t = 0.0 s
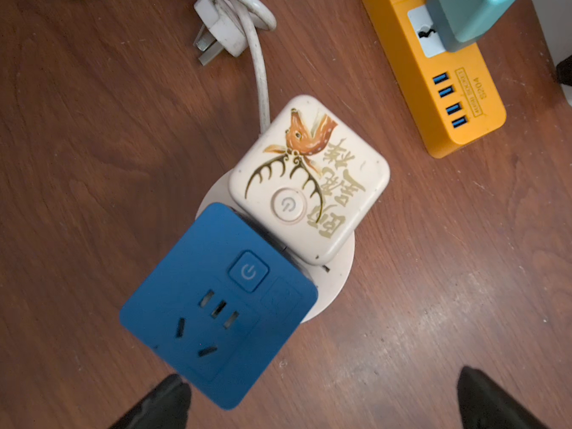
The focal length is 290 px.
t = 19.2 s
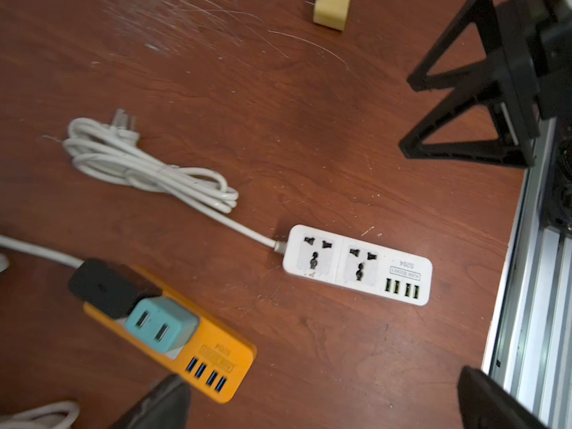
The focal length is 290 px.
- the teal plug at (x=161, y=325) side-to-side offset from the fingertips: 0.133 metres to the left
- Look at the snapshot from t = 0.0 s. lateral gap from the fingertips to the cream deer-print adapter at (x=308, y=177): 0.009 metres to the left
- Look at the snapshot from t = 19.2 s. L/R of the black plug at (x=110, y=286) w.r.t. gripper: left
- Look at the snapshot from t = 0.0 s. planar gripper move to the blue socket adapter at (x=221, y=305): 0.044 metres to the left / 0.004 metres up
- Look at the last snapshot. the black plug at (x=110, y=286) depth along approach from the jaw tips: 0.116 metres
